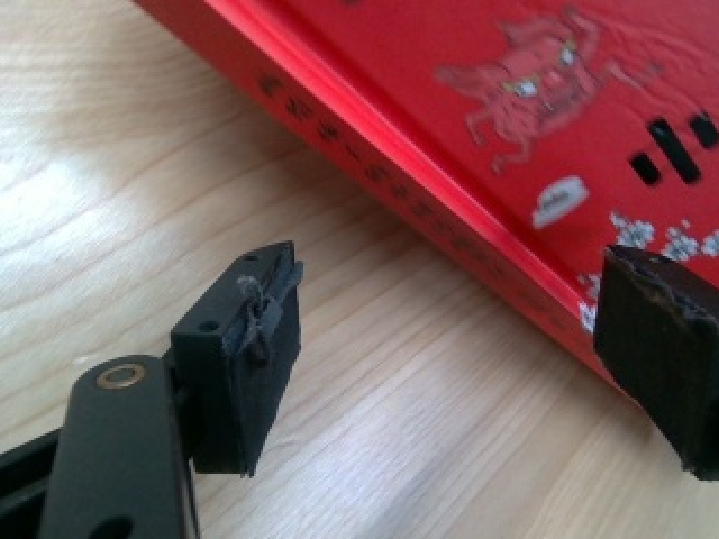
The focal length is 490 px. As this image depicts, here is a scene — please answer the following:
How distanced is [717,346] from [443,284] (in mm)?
85

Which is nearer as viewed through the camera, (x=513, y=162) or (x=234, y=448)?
(x=234, y=448)

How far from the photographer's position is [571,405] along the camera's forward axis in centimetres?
17.0

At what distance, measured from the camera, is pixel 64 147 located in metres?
0.10

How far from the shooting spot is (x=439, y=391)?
0.14m

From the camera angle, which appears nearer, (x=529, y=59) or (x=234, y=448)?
(x=234, y=448)

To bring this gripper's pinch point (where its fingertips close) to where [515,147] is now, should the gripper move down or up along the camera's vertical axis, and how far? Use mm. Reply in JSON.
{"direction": "up", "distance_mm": 28}

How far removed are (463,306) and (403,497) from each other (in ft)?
0.19

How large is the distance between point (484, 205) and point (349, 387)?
2.19 inches

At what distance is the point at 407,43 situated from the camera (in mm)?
93

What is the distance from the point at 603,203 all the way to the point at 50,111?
0.375 feet

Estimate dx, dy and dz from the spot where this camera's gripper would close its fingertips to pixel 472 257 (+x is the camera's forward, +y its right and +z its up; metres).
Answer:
(0.010, 0.009, 0.005)

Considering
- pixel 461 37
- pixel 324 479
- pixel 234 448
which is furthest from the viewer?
pixel 324 479

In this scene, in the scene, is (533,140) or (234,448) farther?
(533,140)

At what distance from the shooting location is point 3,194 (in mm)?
92

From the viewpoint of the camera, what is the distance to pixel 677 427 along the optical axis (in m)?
0.07

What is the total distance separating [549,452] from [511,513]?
0.085ft

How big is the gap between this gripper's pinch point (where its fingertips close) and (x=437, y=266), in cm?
3.6

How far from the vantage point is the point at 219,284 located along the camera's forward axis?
0.257 feet

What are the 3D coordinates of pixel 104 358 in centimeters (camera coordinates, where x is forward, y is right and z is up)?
(9.6, -4.8, -1.7)

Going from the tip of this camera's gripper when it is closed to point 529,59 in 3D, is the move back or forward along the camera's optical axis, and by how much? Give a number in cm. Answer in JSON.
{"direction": "back", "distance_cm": 2.0}

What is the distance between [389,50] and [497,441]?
116 millimetres

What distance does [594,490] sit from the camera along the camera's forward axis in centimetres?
16.9

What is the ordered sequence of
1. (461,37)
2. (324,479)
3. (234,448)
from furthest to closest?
(324,479) → (461,37) → (234,448)

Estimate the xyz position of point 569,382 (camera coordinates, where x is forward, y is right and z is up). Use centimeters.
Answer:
(17.2, 7.7, -4.1)

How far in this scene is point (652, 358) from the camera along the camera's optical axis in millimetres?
79

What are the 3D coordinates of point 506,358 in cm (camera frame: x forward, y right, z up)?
(15.6, 4.8, -2.9)
